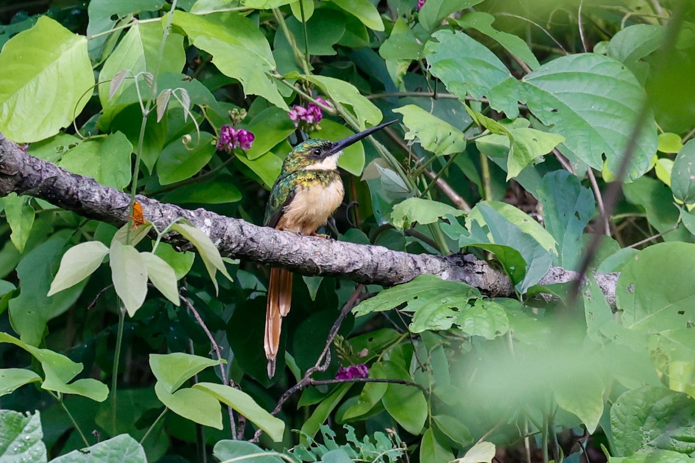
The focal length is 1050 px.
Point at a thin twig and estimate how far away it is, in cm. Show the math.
Location: (322, 357)
Edge pixels: (256, 441), (364, 285)
Apparent span = √((364 - 256)² + (441 - 285)²) = 190 px
Physical span ≈ 12.7 cm
Distance from the camera = focal length · physical span / apparent span = 1050 · 12.7 / 190 = 70.2 cm
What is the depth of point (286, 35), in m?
0.751
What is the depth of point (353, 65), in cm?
82.3
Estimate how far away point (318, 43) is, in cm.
75.5
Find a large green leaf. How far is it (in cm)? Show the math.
Location: (593, 109)
Edge pixels: (541, 66), (650, 159)
Apparent span = √((650 - 541)² + (159 - 66)²) = 143 px
Physical span ≈ 9.1 cm
Distance from the camera = focal length · physical span / apparent span = 1050 · 9.1 / 143 = 66.8 cm
